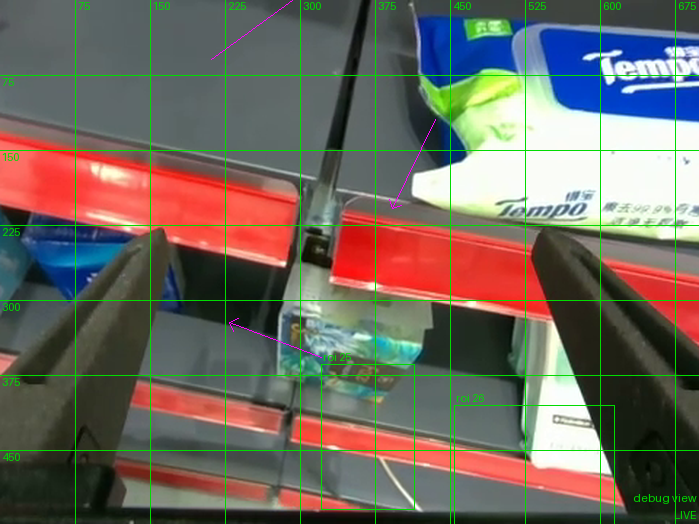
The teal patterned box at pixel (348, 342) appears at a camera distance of 462 mm.
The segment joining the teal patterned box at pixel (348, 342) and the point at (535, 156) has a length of 294 mm.
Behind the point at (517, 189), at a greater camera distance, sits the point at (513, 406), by 418 mm.
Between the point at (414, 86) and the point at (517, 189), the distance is 114 mm.
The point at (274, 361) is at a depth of 612 mm.
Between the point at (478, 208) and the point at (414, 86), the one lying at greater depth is the point at (414, 86).
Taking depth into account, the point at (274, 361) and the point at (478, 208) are 449 mm apart.
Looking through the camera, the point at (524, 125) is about 209 mm away.
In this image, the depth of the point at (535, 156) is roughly 207 mm.
